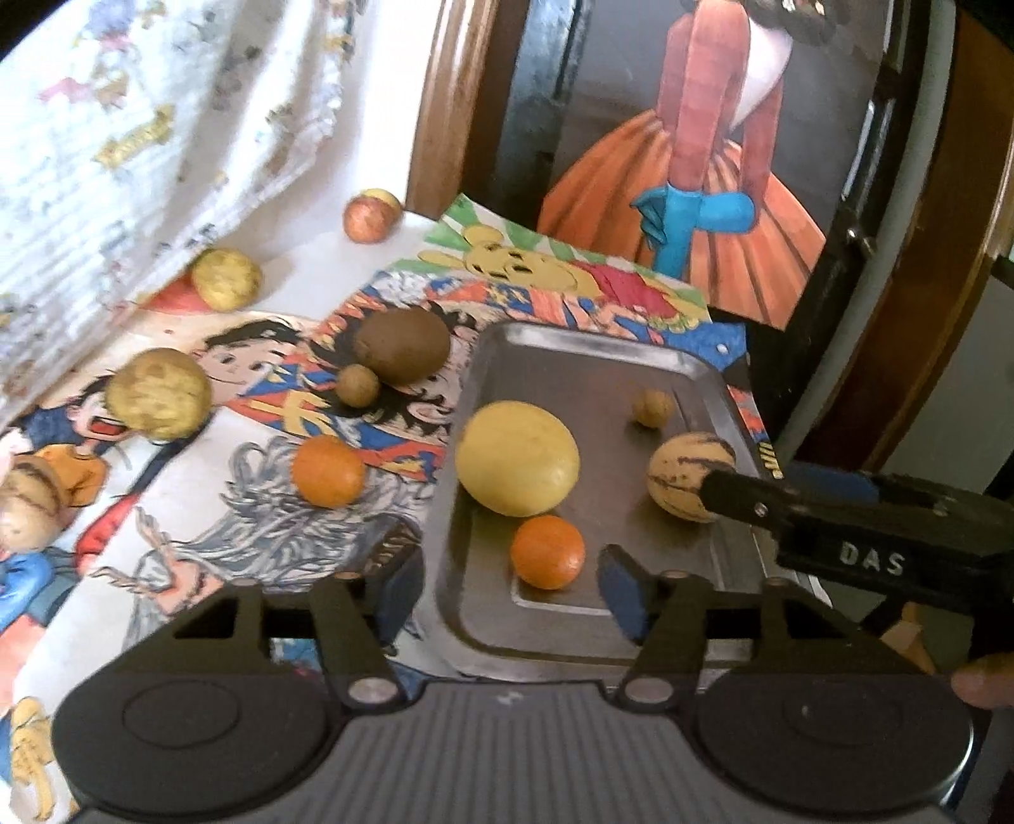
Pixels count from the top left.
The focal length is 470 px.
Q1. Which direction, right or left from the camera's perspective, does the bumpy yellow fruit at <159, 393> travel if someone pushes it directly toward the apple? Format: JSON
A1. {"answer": "right"}

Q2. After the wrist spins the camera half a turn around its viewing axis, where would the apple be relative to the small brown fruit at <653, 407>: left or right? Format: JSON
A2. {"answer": "right"}

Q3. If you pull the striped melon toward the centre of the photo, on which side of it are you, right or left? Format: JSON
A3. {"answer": "left"}

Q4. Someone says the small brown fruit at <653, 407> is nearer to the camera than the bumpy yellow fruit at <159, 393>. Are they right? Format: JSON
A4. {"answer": "no"}

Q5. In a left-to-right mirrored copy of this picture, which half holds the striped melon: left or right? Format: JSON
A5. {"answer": "left"}

